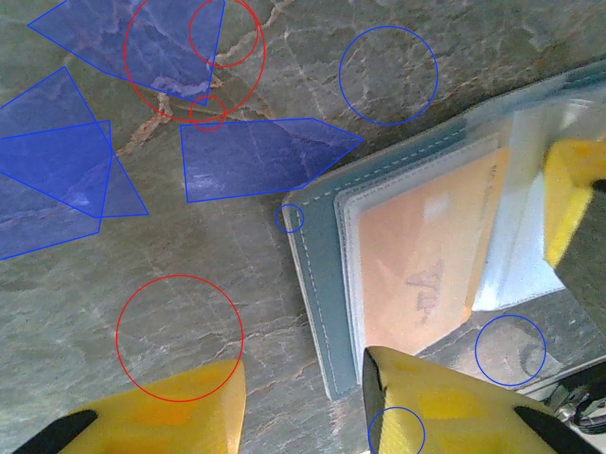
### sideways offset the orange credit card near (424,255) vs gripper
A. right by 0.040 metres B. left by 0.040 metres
A.

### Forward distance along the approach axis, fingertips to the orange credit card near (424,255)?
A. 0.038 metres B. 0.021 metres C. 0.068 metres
A.

